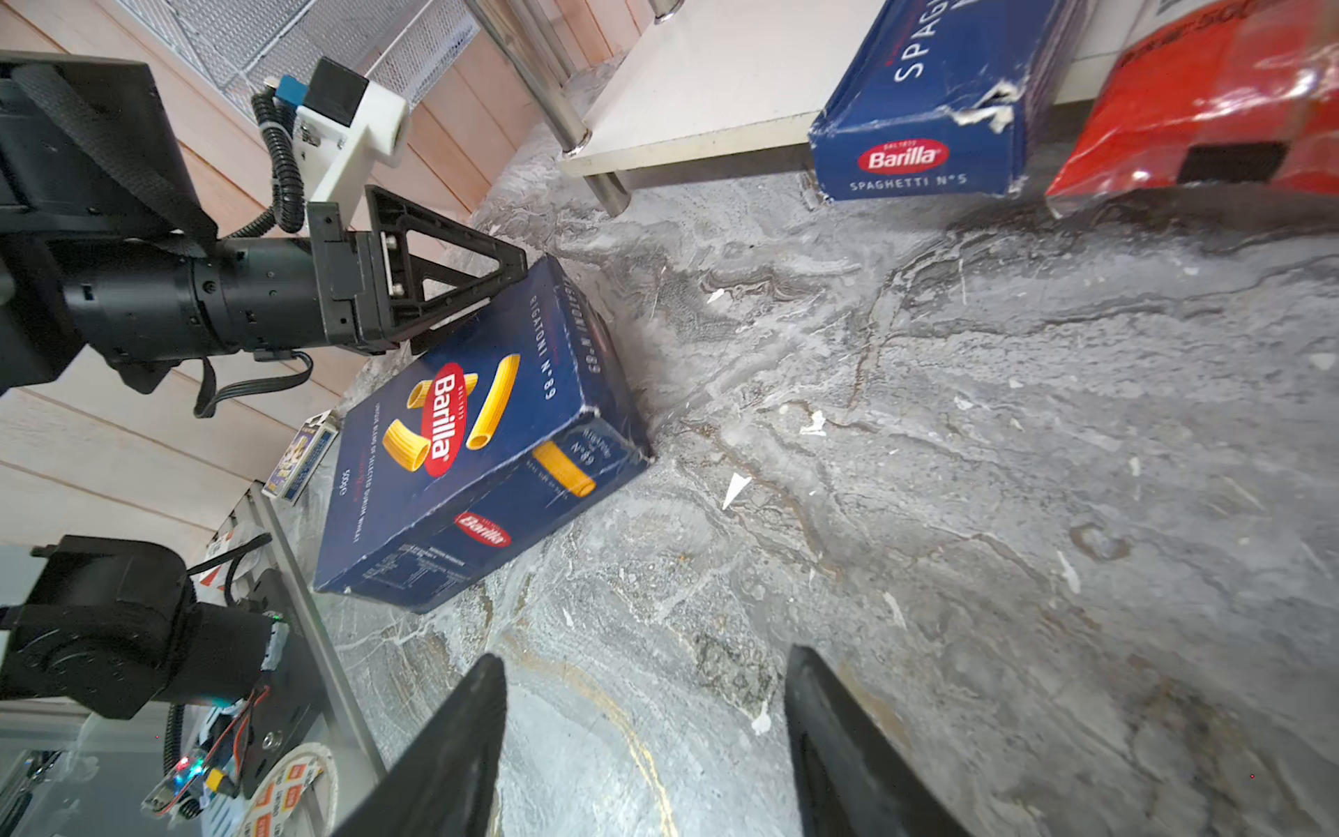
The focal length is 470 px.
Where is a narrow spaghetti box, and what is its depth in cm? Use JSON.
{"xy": [499, 437], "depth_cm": 23.8}
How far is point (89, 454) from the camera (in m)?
0.51
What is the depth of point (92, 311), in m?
0.21
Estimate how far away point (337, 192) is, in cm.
25.7
